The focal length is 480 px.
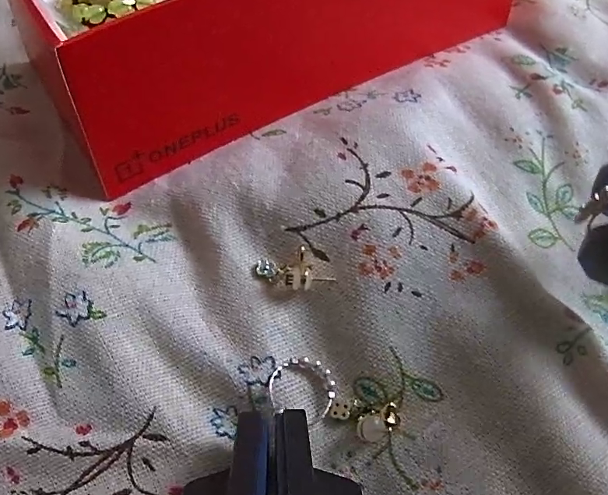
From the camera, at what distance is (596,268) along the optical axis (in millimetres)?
131

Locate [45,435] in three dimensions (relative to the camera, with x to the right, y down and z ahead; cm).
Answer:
(-5.9, 4.3, 11.7)

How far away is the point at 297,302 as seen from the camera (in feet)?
0.468

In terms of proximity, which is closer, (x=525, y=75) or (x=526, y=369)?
(x=526, y=369)

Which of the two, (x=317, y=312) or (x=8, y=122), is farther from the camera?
(x=8, y=122)

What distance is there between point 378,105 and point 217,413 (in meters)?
0.112

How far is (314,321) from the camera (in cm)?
14.0

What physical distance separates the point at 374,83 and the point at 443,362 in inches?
4.07

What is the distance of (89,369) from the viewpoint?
0.128 m

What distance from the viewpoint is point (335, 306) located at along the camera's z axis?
143 millimetres

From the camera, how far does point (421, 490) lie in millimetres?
115

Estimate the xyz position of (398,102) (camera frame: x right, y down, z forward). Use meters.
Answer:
(0.032, -0.048, 0.184)

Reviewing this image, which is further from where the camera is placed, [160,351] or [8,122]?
[8,122]

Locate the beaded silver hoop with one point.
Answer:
[305, 378]

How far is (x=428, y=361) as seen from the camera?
13.3 cm

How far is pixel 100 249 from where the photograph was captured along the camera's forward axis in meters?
0.148

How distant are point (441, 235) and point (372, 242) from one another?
1.9 centimetres

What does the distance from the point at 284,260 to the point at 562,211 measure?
0.280 feet
